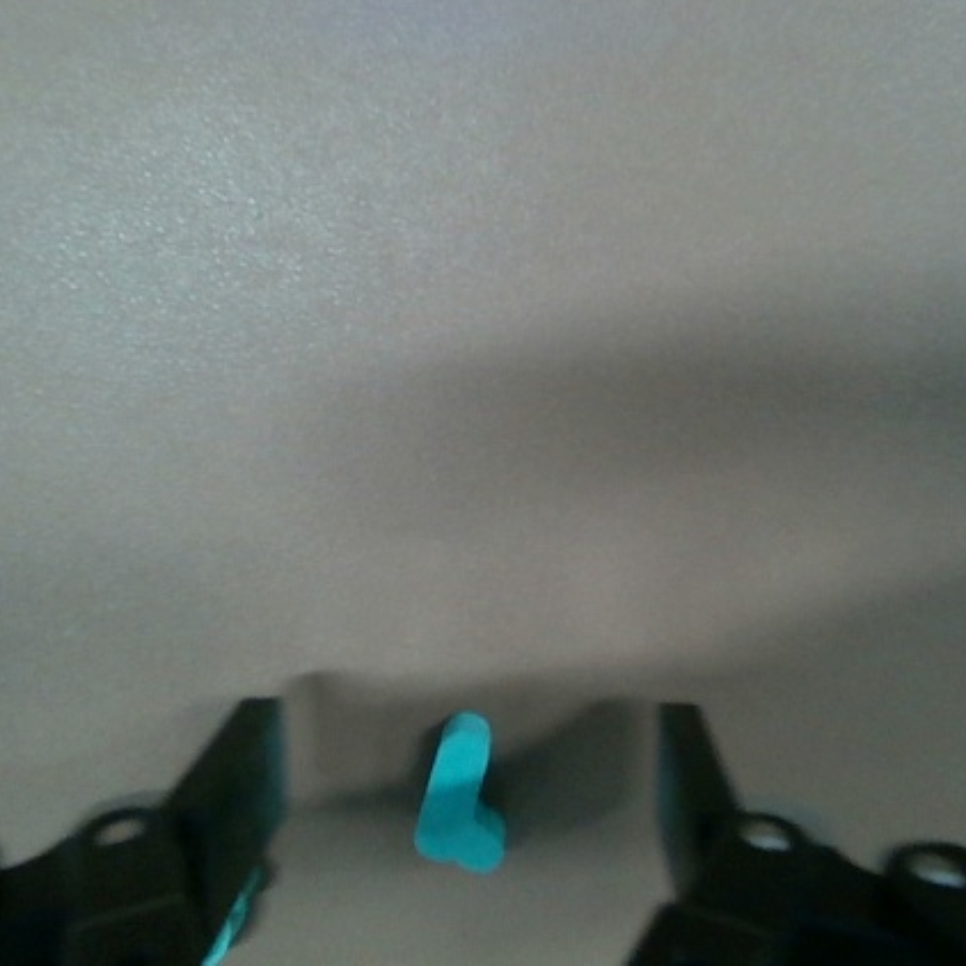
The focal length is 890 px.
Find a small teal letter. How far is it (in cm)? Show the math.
Location: (458, 797)
Edges: (455, 863), (485, 720)
Span in pixels = √((485 - 455)² + (863 - 720)²) = 146 px
Real span ≈ 2.6 cm
Distance = focal length × real span / span in pixels = 890 × 2.6 / 146 = 15.8 cm
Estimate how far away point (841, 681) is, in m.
0.161
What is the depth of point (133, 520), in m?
0.161
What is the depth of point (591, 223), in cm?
15.3
